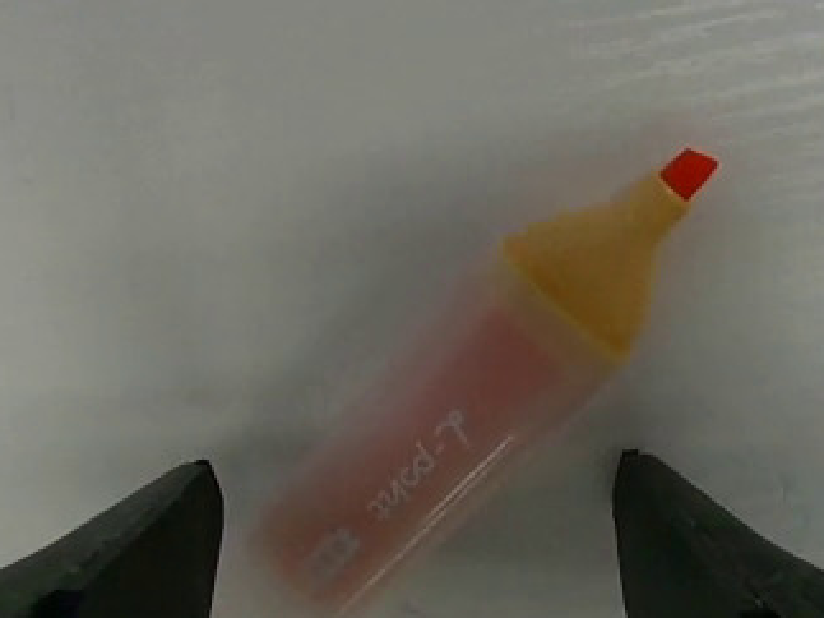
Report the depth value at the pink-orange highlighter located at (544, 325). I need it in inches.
5.3 inches

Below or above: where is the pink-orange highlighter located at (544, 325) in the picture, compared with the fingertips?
Above

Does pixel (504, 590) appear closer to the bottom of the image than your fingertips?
Yes

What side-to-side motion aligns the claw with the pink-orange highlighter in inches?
Right: 0.7 inches

